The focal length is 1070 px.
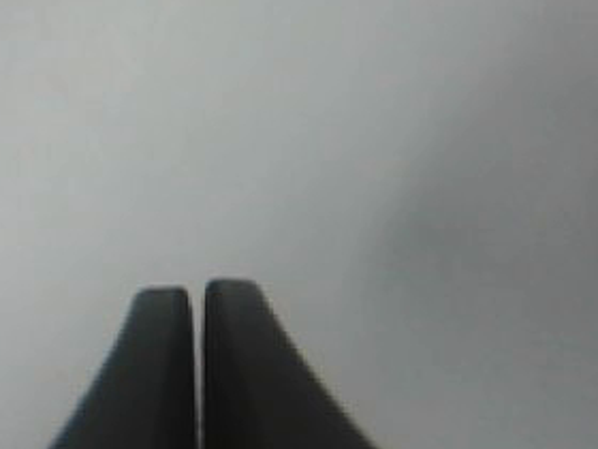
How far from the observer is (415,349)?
0.747ft

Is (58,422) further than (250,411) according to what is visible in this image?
Yes

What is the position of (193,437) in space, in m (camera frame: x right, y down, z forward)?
(-0.010, 0.020, 0.102)

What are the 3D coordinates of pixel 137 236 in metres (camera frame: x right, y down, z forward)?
(-0.034, 0.003, 0.224)

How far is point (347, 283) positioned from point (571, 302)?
0.044m

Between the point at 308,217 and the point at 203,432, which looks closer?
the point at 203,432

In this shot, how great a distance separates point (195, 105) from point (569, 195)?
76 millimetres

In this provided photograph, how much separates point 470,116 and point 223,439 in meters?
0.138

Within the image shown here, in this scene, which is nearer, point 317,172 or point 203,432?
point 203,432

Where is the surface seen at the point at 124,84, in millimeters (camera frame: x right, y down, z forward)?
(-36, -29, 218)

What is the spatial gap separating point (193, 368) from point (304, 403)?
0.046 feet

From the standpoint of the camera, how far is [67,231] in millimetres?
225

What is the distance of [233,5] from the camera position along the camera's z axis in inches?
8.42

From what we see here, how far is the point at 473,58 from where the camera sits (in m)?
0.215

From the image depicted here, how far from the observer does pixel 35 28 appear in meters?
0.216

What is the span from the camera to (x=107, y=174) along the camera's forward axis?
0.728ft

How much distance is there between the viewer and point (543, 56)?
214 mm

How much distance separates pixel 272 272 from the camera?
0.739 ft

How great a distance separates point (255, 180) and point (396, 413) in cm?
5.6

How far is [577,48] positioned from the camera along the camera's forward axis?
0.702 ft

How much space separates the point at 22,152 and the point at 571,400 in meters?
0.122
